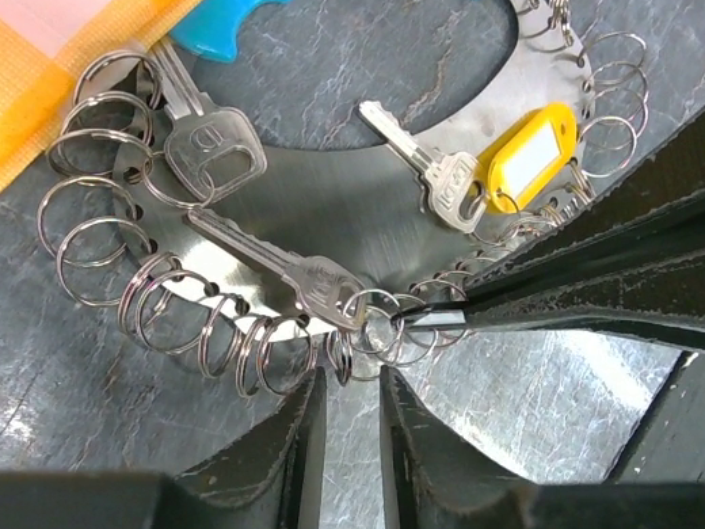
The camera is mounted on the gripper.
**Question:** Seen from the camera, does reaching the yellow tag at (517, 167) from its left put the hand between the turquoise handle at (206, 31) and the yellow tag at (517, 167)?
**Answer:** Yes.

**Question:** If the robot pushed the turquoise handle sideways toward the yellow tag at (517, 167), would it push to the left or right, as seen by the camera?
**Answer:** Right.

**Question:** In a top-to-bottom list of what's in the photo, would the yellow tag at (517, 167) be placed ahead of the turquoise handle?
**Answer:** No.

